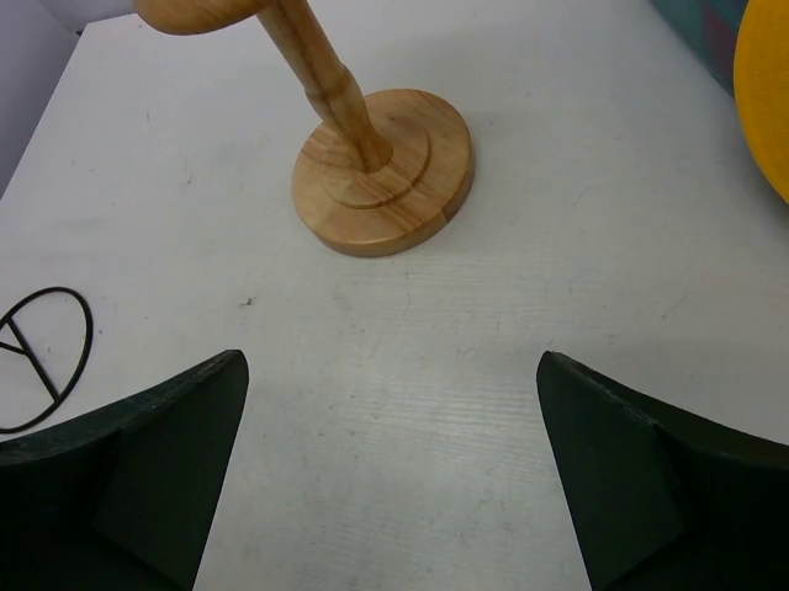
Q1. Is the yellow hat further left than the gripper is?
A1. No.

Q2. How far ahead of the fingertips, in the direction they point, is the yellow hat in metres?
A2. 0.19 m.

